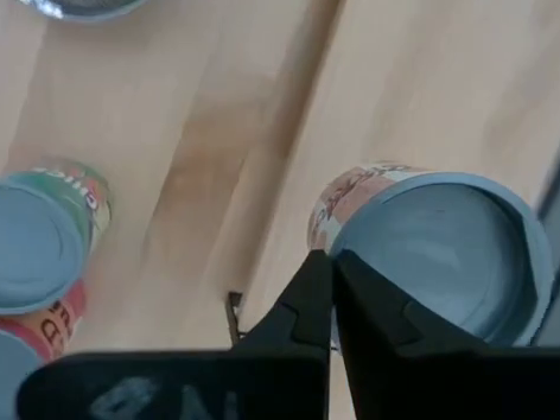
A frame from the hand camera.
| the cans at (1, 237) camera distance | 6.9 inches |
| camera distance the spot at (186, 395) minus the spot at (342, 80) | -7.4 inches |
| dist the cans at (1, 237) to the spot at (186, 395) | 7.2 inches |
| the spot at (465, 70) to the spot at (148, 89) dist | 7.9 inches |
